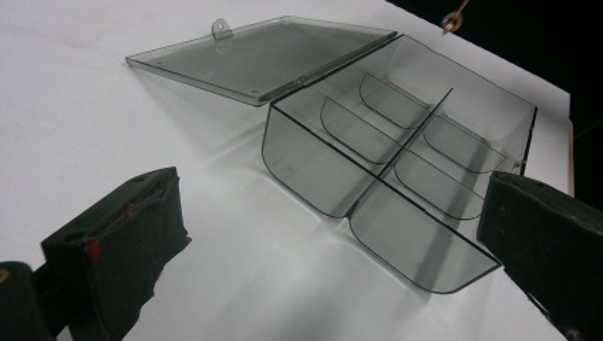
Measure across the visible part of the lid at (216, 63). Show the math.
Physical size ≈ 15.1 cm
Opposite edges: (137, 67), (357, 57)
Size in the image = √((357 − 137)² + (67 − 57)²) = 220 px
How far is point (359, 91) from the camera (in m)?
0.258
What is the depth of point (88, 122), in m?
0.172
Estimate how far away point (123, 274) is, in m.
0.063
